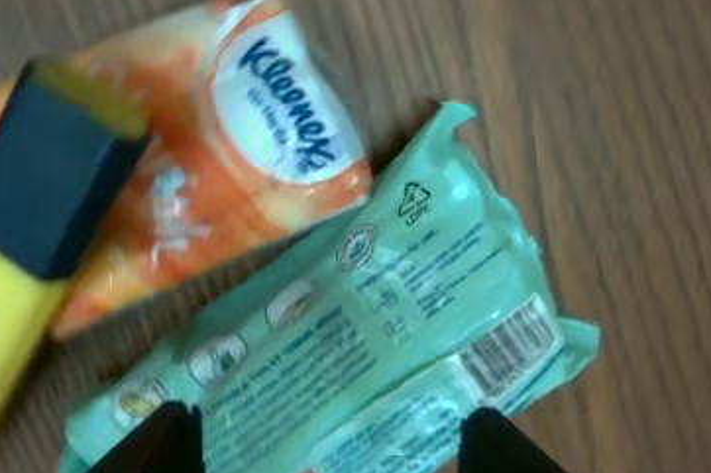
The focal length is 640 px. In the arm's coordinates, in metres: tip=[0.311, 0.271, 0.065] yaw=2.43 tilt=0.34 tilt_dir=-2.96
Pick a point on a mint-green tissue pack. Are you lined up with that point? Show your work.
Mint-green tissue pack: pixel (391, 330)
Spot straight below the gripper: (290, 329)
Offset right in the image ≈ 0.024 m
Offset up in the image ≈ -0.003 m
Image right, in the arm's axes = (cos(yaw), sin(yaw)) = (cos(2.43), sin(2.43)) = (-0.757, 0.653)
Image up, in the arm's axes = (-sin(yaw), cos(yaw)) = (-0.653, -0.757)
Move = offset right × image right + offset up × image up = 0.024 × (-0.757, 0.653) + (-0.003) × (-0.653, -0.757) = (-0.016, 0.018) m
Goal = tip + move = (0.311, 0.271) + (-0.016, 0.018) = (0.295, 0.289) m
Distance to move = √((-0.016)² + 0.018²) = 0.024 m
Lined up (within 0.02 m)? 0.024 ≥ 0.02, so no
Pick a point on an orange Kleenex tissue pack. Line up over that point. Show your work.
Orange Kleenex tissue pack: pixel (252, 167)
Spot straight below the gripper: (290, 329)
Offset right in the image ≈ -0.008 m
Offset up in the image ≈ 0.035 m
Image right, in the arm's axes = (cos(yaw), sin(yaw)) = (cos(2.43), sin(2.43)) = (-0.757, 0.653)
Image up, in the arm's axes = (-sin(yaw), cos(yaw)) = (-0.653, -0.757)
Move = offset right × image right + offset up × image up = -0.008 × (-0.757, 0.653) + 0.035 × (-0.653, -0.757) = (-0.017, -0.032) m
Goal = tip + move = (0.311, 0.271) + (-0.017, -0.032) = (0.294, 0.239) m
Distance to move = √((-0.017)² + (-0.032)²) = 0.036 m
Lined up before the move (within 0.02 m)? 0.036 ≥ 0.02, so no
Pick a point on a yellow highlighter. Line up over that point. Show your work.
Yellow highlighter: pixel (69, 136)
Spot straight below the gripper: (290, 329)
Offset right in the image ≈ -0.040 m
Offset up in the image ≈ 0.043 m
Image right, in the arm's axes = (cos(yaw), sin(yaw)) = (cos(2.43), sin(2.43)) = (-0.757, 0.653)
Image up, in the arm's axes = (-sin(yaw), cos(yaw)) = (-0.653, -0.757)
Move = offset right × image right + offset up × image up = -0.040 × (-0.757, 0.653) + 0.043 × (-0.653, -0.757) = (0.002, -0.059) m
Goal = tip + move = (0.311, 0.271) + (0.002, -0.059) = (0.313, 0.212) m
Distance to move = √(0.002² + (-0.059)²) = 0.059 m
Lined up before the move (within 0.02 m)? 0.059 ≥ 0.02, so no
